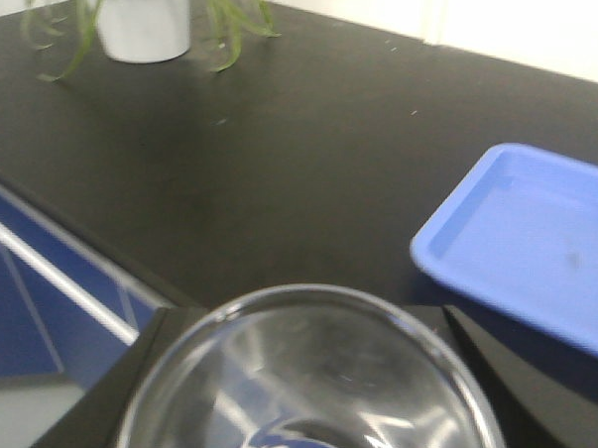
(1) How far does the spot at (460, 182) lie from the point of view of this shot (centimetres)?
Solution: 51.1 cm
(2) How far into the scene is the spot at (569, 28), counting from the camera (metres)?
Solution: 0.782 m
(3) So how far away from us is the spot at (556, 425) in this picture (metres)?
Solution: 0.074 m
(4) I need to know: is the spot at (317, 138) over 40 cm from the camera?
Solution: Yes
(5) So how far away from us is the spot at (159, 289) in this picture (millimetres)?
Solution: 444 mm
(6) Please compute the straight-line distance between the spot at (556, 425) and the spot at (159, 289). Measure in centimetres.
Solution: 40.5 cm
